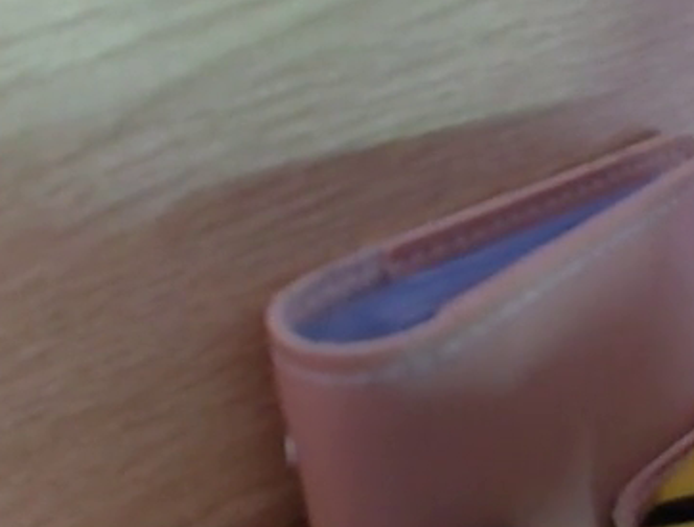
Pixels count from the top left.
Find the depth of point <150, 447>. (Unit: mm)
84 mm
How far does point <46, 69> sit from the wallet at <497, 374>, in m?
0.055 m
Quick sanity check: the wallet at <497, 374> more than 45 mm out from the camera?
yes
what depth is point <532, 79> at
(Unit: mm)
101 mm
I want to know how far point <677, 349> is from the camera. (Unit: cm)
10.5 cm
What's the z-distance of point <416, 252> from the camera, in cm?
9.4 cm
